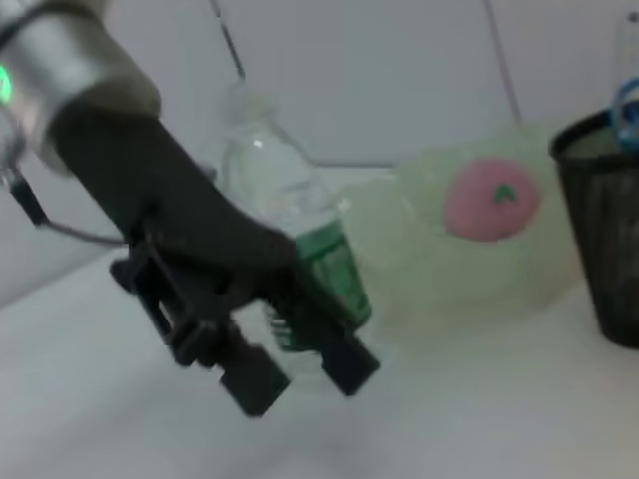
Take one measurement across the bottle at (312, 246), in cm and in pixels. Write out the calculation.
True size ≈ 14.1 cm
Opposite edges: (224, 112), (363, 323)
Size in the image = sqrt((363 - 224)^2 + (323 - 112)^2) = 253 px
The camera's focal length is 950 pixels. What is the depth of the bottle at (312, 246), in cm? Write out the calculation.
Distance = focal length * true size / size in the image = 950 * 14.1 / 253 = 52.9 cm
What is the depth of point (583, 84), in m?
0.714
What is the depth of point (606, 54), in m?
0.684
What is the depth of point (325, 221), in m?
0.524
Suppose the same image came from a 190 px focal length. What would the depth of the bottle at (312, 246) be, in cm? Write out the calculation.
Distance = focal length * true size / size in the image = 190 * 14.1 / 253 = 10.6 cm
